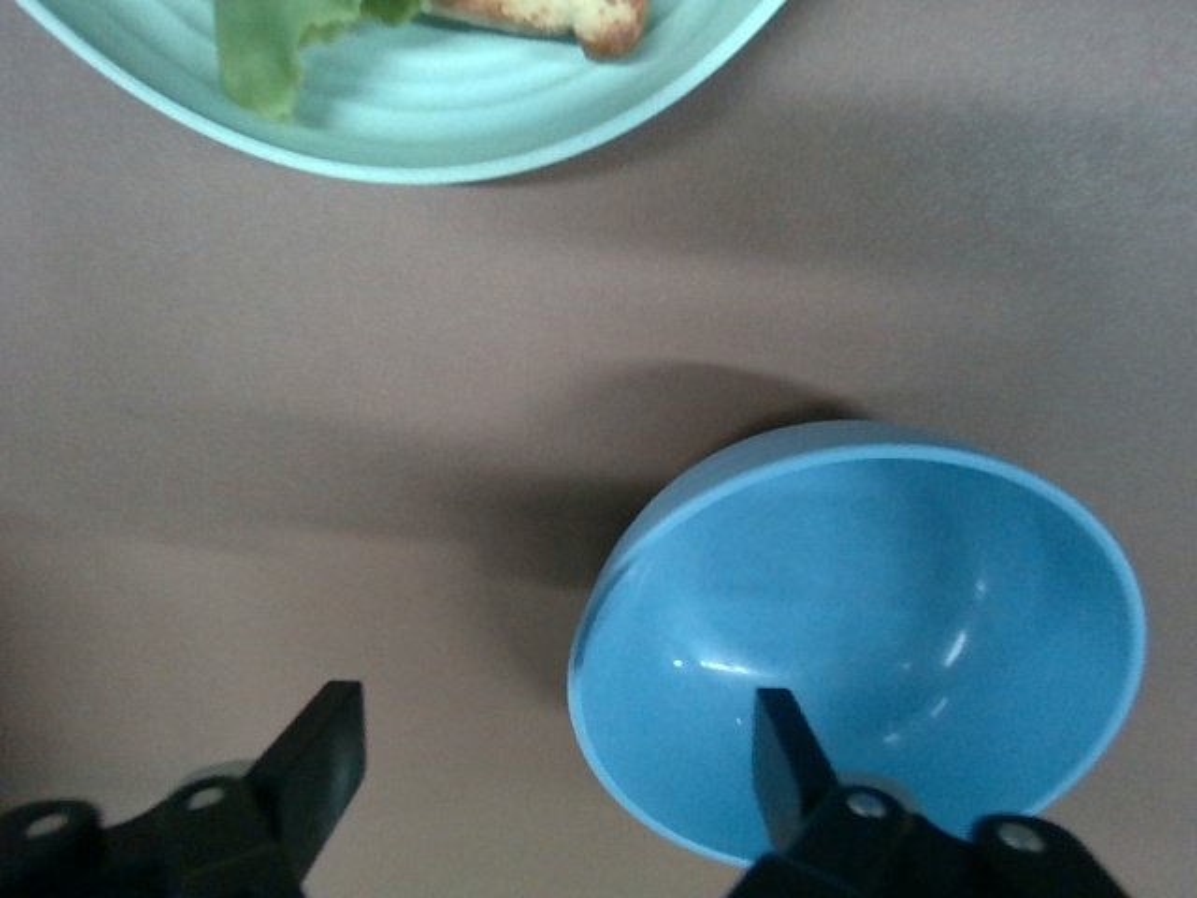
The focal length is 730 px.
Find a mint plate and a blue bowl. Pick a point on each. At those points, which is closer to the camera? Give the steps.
Mint plate: pixel (468, 115), depth: about 16.0 cm
Blue bowl: pixel (859, 637), depth: about 22.8 cm
Depths: 16.0 < 22.8
Answer: mint plate
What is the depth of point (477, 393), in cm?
20.3
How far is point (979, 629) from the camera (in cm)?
21.4
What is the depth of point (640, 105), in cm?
14.4
